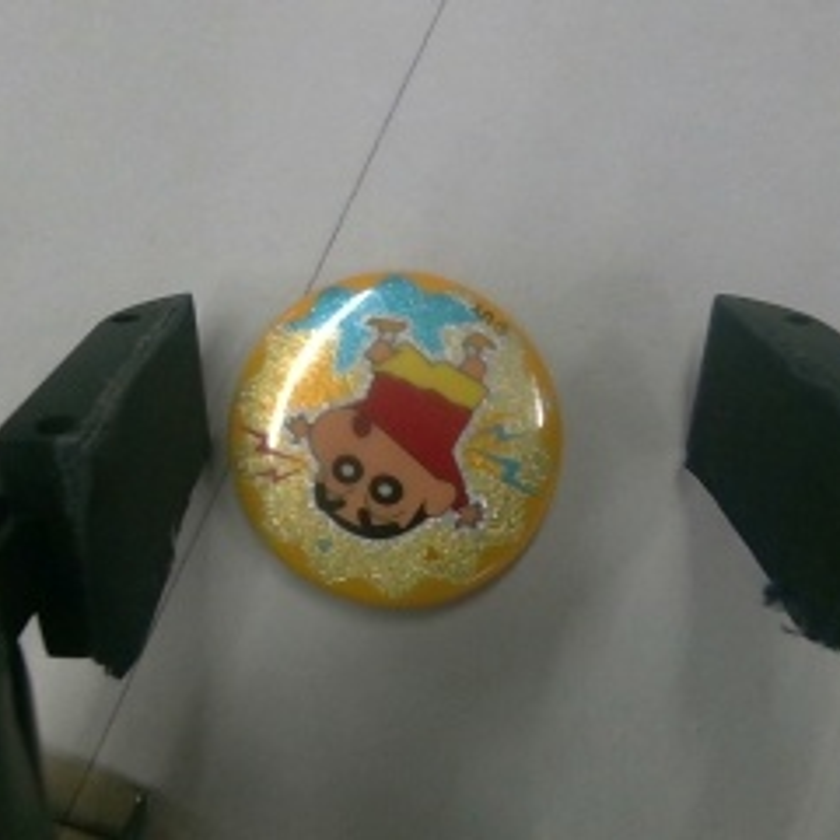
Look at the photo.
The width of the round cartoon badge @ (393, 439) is 4.3 centimeters.
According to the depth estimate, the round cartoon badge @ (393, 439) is 9.8 centimeters from the camera.
